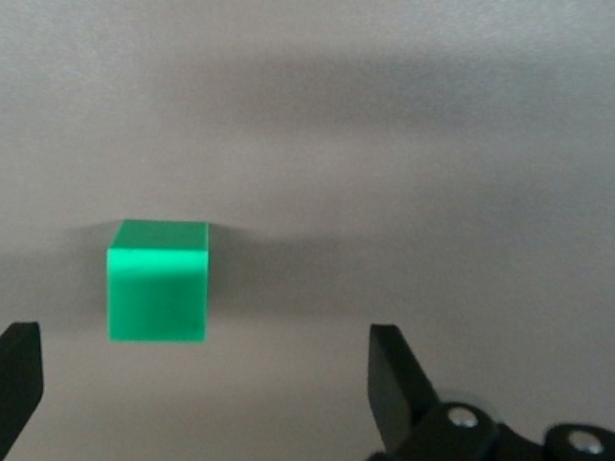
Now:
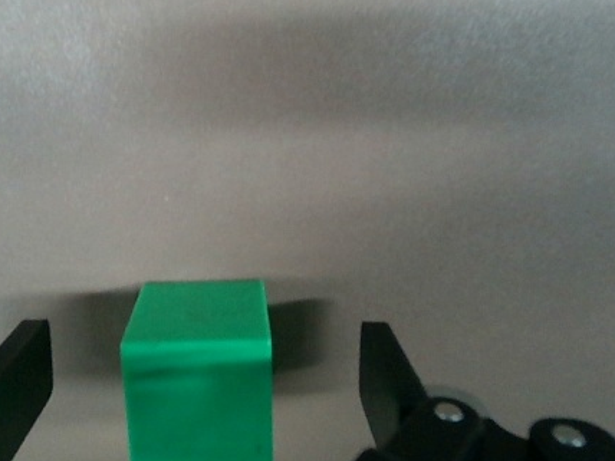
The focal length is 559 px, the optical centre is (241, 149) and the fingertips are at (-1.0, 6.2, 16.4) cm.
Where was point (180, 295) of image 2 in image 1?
[150, 226]
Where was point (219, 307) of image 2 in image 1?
[177, 233]
